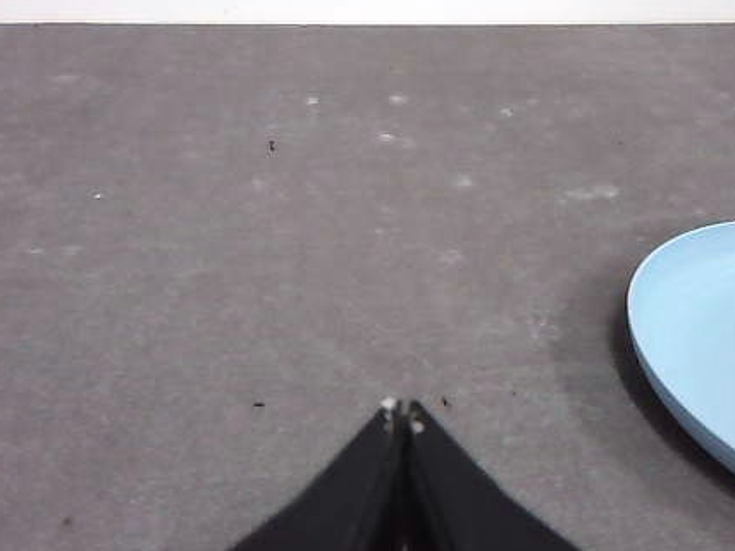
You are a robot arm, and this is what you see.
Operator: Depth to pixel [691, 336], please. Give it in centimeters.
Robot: 33.8 centimeters
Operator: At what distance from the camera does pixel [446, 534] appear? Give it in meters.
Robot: 0.087 meters
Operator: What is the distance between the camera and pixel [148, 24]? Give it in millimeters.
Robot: 728 millimeters
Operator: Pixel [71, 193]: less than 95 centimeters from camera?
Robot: yes
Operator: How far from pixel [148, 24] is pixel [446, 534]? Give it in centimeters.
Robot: 72.2 centimeters
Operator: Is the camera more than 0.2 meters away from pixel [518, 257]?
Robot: yes
